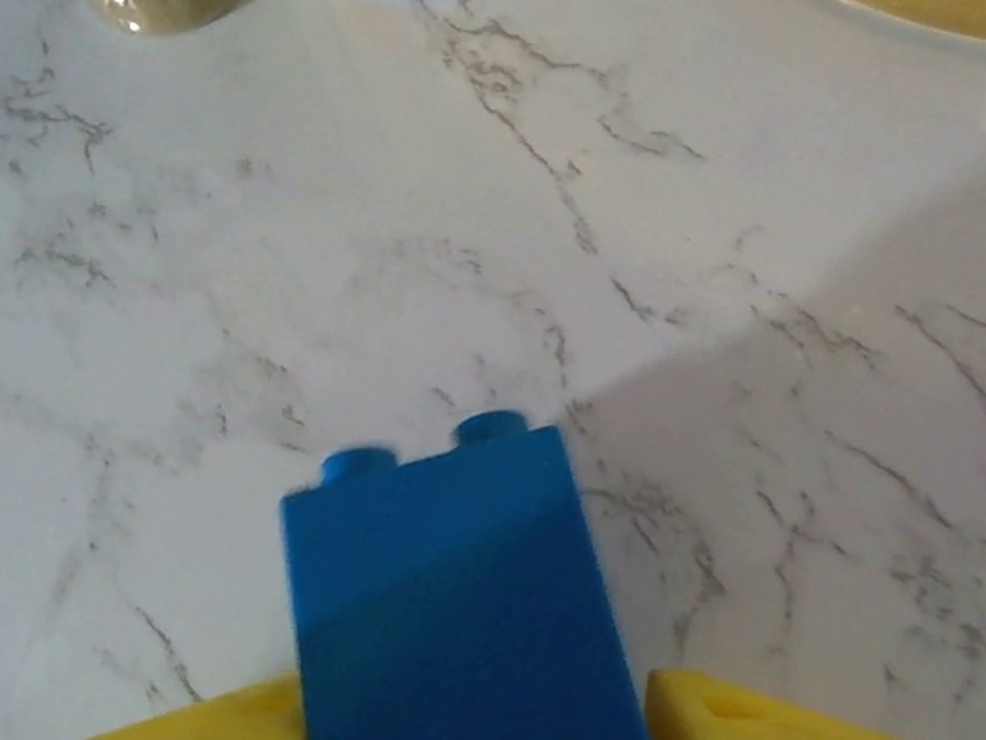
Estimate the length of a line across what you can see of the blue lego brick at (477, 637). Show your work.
Real size ≈ 3.1 cm
Edge pixels: (301, 680), (608, 606)
Apparent size = √((608 - 301)² + (680 - 606)²) = 316 px
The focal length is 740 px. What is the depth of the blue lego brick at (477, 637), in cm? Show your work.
Depth = focal length × real size / apparent size = 740 × 3.1 / 316 = 7.3 cm
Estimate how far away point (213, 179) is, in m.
0.139
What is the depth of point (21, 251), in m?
0.140
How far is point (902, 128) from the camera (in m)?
0.121
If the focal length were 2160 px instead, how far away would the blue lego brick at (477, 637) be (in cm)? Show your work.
Depth = focal length × real size / apparent size = 2160 × 3.1 / 316 = 21.2 cm
